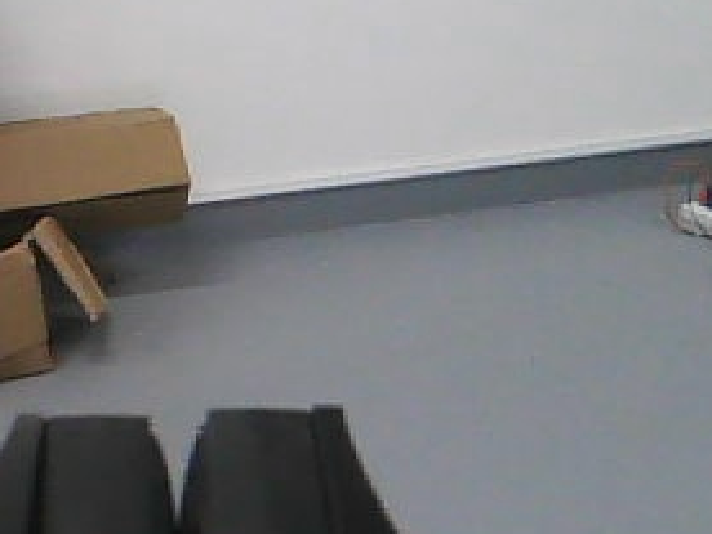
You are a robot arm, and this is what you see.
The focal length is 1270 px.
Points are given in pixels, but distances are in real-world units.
The Euclidean distance from the point at [140, 310] to the point at [168, 354] measures 0.23 meters.
The Euclidean distance from the point at [543, 411] to the point at [326, 236] measures 0.92 meters.
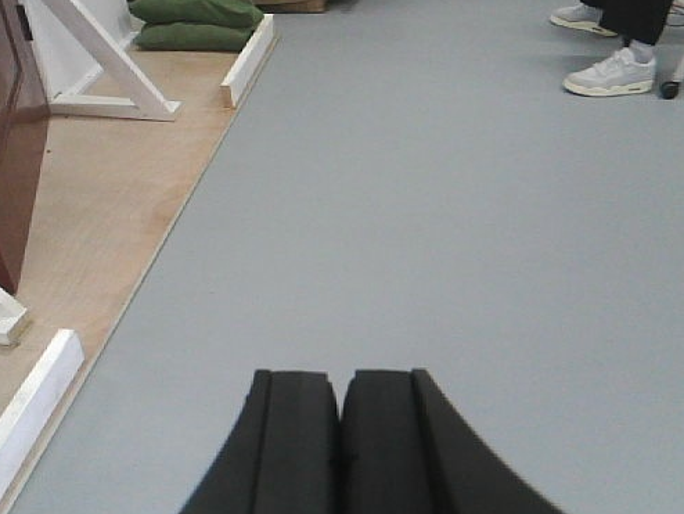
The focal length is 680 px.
The Euclidean distance from the point at [472, 275] to the grey floor seen at [479, 207] measures 0.27 meters.
The Euclidean distance from the point at [265, 76] to the point at [175, 261] measures 1.04 meters.
